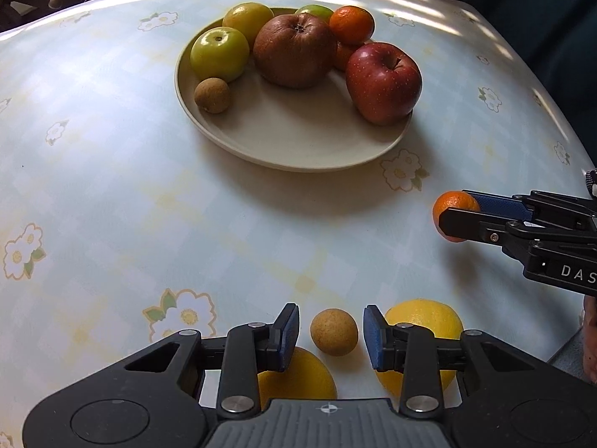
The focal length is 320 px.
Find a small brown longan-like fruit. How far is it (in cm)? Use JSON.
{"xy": [334, 332], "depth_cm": 16.9}
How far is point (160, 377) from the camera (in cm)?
6.4
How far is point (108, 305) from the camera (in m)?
0.157
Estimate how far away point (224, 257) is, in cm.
19.1
